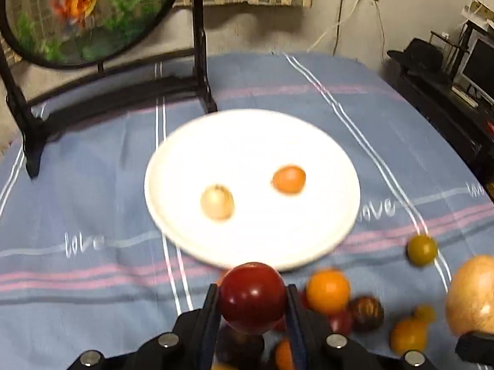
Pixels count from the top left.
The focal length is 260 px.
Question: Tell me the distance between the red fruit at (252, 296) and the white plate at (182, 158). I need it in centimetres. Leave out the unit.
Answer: 27.2

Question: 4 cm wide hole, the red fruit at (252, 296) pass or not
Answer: yes

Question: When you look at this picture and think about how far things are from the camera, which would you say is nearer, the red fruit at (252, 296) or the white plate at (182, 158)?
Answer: red fruit

